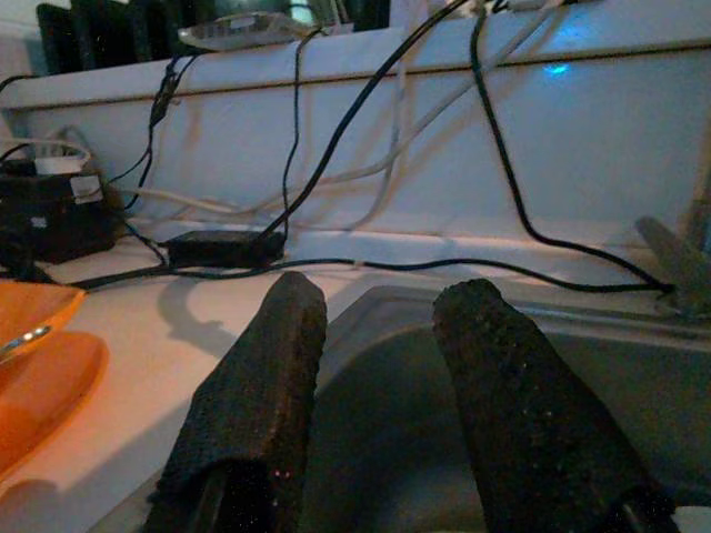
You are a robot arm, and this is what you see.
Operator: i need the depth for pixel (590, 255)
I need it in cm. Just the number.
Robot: 37.7
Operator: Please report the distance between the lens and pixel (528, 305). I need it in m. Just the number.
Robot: 0.363
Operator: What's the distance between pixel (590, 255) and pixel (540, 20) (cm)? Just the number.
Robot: 19.1
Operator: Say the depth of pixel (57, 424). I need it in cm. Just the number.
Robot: 22.5
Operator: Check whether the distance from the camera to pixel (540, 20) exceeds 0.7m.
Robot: no
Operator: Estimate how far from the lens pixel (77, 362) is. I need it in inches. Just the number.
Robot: 11.3
